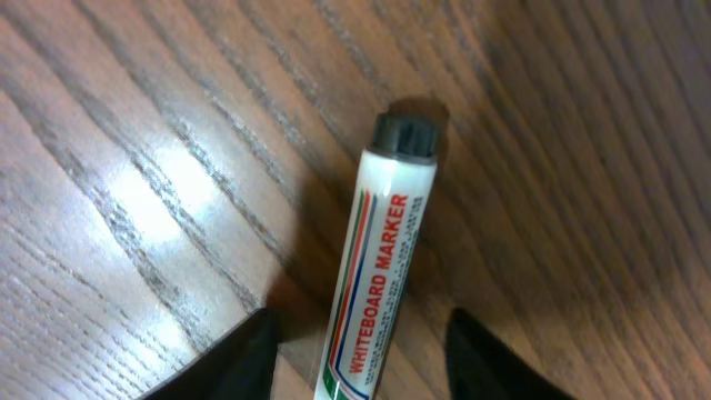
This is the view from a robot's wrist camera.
deeper of the surface at <619, 368> and the surface at <577, 38>	surface at <619, 368>
the surface at <668, 241> camera depth (millimeters)	97
distance camera to the surface at <116, 86> (millimeters)	79
depth at the surface at <281, 327> (millimeters)	98
distance from the surface at <281, 327> to the surface at <577, 38> (millimeters)	101
the surface at <23, 185> depth estimate (millimeters)	84
the surface at <323, 202> depth estimate (millimeters)	88
